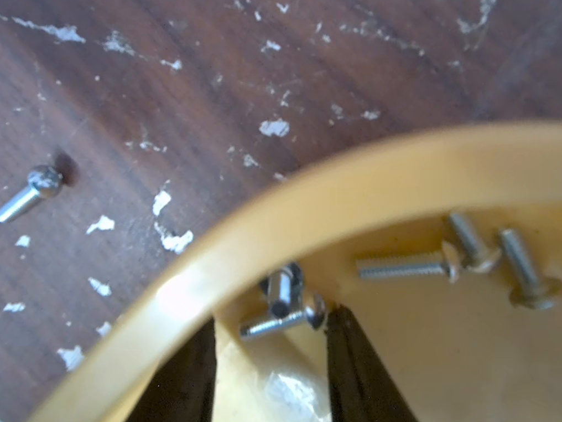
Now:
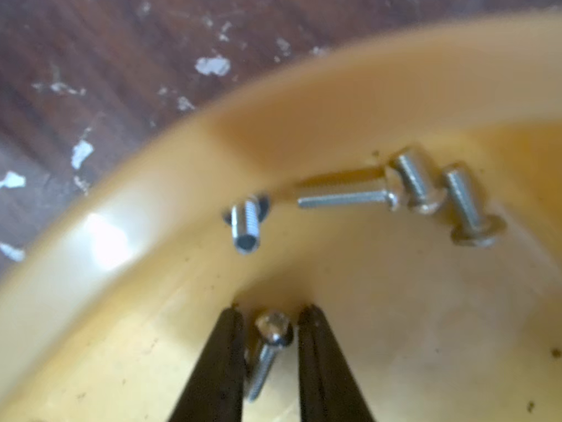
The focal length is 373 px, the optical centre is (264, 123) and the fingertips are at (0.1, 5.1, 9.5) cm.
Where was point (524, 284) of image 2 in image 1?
out of view
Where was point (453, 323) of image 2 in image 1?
[518, 395]
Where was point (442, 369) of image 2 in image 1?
out of view
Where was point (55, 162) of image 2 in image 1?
[139, 209]
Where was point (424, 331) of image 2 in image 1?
[488, 402]
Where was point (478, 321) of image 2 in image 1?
[546, 394]
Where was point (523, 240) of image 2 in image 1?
out of view
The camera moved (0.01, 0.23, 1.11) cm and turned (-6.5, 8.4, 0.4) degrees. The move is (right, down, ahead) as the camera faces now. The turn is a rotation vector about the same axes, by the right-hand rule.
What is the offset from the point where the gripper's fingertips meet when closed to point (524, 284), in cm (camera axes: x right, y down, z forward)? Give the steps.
Same point in image 1: out of view, so can't triangulate
Estimated depth ≈ 9.3 cm
Right of the camera ≈ 6.5 cm
Down from the camera ≈ 3.7 cm
Offset = (right, down, depth) - fingertips = (6.5, 3.7, 9.3) - (0.1, 5.1, 9.5) = (6.4, -1.4, -0.2) cm
Would closing now pinch that exact spot? no
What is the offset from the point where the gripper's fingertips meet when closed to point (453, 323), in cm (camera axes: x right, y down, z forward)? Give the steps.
Same point in image 1: (518, 395)
Lens distortion: small
Without the rotation = (518, 395) rotated by (6.5, -8.4, -0.4) degrees = (433, 316)
Disparity in x = 433 - 453 = -20 px
Pixels from centre = 433 - 264 = 169 px
Depth = (focal length · move right - pixels from centre · move ahead) / disparity = (373 · 0.01 - 169 · 1.11) / (-20) = (3.73 - 187.59) / (-20) = -183.86 / (-20) = 9.2 cm
Right of the camera ≈ 4.7 cm
Down from the camera ≈ 4.6 cm
Offset = (right, down, depth) - fingertips = (4.7, 4.6, 9.2) - (0.1, 5.1, 9.5) = (4.6, -0.5, -0.3) cm
Would closing now pinch that exact spot? maybe
